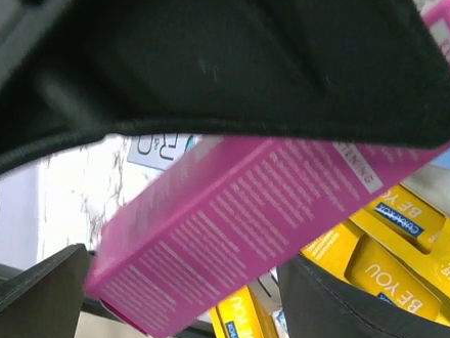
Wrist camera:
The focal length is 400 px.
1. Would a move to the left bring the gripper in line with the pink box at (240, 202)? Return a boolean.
false
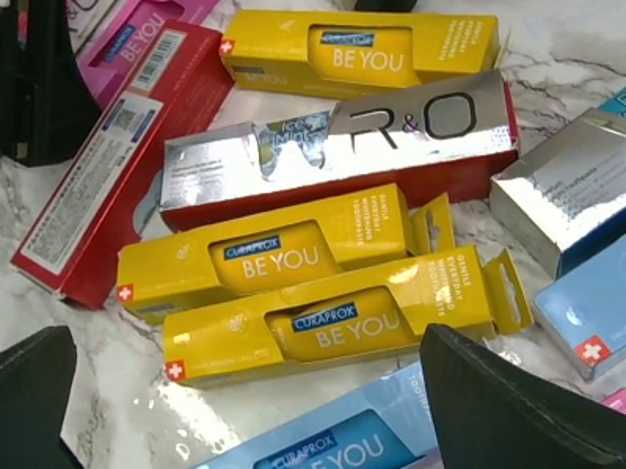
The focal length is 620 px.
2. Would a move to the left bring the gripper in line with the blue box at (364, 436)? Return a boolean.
false
